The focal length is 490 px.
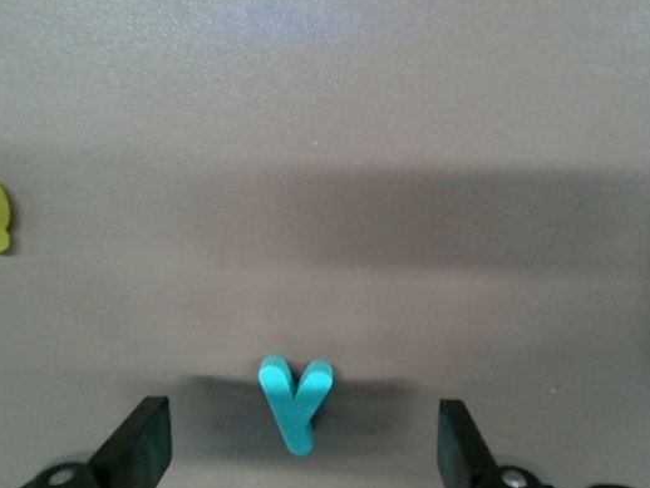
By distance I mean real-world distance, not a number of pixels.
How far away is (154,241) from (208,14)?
0.069m

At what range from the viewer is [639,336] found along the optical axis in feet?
0.498

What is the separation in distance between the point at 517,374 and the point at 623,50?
0.103 metres

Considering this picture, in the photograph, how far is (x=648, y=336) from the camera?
0.497ft

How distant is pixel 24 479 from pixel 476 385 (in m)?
0.168

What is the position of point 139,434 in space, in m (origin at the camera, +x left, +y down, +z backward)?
(0.049, 0.051, -0.131)

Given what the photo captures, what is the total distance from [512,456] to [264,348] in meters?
0.094

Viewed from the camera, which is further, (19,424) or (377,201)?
(19,424)

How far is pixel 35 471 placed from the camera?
0.595 ft

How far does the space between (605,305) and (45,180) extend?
7.03 inches

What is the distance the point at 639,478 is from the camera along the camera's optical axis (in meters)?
0.166

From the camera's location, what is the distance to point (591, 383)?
157mm

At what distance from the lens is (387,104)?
138 millimetres

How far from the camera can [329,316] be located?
15.7 cm

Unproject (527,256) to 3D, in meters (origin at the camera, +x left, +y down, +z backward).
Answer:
(-0.062, 0.004, -0.147)

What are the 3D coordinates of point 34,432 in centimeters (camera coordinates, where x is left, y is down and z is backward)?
(10.4, 6.7, -17.6)

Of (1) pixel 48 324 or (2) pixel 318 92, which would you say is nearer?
(2) pixel 318 92

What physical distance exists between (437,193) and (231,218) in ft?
0.207

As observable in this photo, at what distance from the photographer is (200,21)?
135 mm

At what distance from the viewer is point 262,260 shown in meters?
0.153

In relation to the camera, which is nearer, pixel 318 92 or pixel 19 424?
pixel 318 92
